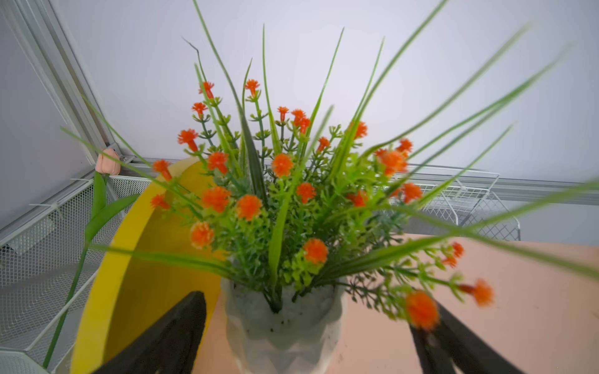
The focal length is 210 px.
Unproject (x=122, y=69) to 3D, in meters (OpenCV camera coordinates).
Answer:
(-0.310, -0.186, 0.362)

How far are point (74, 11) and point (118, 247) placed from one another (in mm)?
444

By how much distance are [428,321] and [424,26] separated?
0.358 metres

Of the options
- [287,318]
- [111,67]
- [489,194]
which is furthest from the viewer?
[489,194]

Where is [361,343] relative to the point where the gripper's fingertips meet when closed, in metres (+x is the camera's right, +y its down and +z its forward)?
(0.052, 0.081, 0.090)

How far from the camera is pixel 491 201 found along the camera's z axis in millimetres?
436

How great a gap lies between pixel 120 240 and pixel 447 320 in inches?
5.59

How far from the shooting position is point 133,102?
0.390m

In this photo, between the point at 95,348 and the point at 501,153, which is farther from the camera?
the point at 501,153

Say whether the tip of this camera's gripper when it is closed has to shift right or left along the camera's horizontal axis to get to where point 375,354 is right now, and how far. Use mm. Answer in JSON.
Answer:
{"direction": "right", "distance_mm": 63}

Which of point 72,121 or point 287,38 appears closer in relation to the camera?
point 287,38

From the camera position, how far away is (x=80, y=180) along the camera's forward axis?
1.295ft

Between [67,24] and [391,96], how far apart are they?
529 mm

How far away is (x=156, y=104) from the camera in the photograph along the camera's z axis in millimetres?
389

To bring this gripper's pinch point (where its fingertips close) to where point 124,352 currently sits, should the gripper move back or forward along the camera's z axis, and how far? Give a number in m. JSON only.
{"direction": "back", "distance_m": 0.037}

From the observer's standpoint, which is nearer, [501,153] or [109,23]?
[109,23]

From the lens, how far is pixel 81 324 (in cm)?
8.6

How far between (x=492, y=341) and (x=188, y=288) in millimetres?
273

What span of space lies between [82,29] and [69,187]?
9.82 inches

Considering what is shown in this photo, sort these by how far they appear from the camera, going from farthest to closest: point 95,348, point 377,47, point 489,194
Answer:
point 489,194
point 377,47
point 95,348

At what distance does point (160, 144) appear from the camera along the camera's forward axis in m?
0.430

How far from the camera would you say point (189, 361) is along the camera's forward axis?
8.2 cm

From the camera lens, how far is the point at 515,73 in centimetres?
32.6

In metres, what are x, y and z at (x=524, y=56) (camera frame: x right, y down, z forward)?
(0.333, -0.179, 0.313)

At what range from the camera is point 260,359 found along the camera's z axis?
11.0cm

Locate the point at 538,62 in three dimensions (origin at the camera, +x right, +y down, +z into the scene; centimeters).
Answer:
(35.7, -17.3, 31.6)

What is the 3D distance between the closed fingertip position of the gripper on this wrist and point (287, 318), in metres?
0.027
